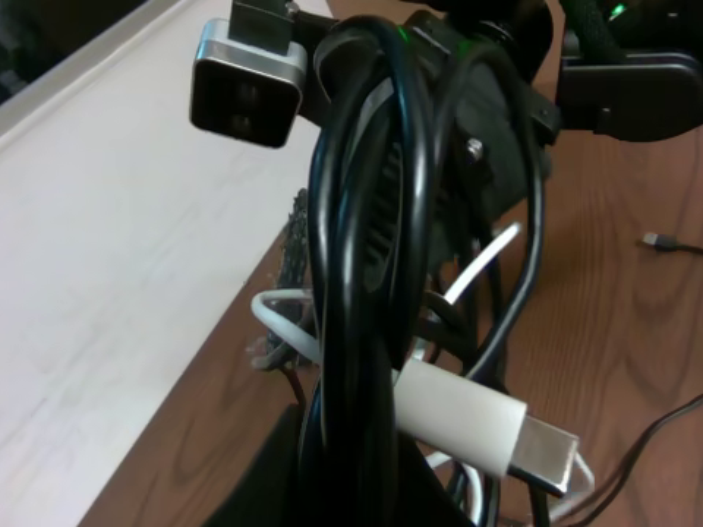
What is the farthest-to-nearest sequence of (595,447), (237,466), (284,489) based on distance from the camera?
(237,466) > (595,447) > (284,489)

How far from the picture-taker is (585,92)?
0.200 metres

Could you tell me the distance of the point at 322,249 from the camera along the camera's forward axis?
0.080 metres

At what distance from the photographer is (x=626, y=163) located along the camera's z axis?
63.7 cm

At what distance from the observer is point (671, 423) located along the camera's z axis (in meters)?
0.409

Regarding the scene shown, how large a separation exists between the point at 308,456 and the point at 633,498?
0.413 meters

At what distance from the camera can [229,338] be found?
68.1 centimetres

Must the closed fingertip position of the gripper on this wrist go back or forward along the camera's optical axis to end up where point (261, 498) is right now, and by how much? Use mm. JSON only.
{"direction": "back", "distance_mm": 35}

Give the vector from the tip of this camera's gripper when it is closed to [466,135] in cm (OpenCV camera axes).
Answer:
(3.9, -7.3, 5.2)

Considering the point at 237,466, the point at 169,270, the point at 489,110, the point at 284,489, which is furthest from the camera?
the point at 169,270

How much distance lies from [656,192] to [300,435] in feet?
2.117

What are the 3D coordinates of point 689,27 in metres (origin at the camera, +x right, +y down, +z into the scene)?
(0.127, -0.089, 0.181)

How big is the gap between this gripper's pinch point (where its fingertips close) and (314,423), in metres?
0.017

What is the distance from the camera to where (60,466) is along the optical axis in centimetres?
53.5

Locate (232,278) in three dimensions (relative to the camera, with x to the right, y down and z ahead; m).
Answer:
(-0.187, 0.024, 0.740)

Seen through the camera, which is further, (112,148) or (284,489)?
(112,148)

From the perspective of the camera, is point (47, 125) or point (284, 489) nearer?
point (284, 489)

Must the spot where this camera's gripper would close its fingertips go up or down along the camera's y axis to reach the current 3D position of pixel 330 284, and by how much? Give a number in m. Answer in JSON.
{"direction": "up", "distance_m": 0.030}

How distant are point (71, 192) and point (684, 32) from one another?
0.562 meters

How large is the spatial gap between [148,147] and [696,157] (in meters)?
0.694

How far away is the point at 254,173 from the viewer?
0.766 metres

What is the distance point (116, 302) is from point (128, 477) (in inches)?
8.54

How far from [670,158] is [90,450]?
31.96 inches

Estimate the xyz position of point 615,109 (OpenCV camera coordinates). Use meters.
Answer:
(0.111, -0.065, 0.201)

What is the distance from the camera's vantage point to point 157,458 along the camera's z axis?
0.579 m

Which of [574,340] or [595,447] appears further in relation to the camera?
[574,340]

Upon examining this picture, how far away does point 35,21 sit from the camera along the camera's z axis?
6.004 feet
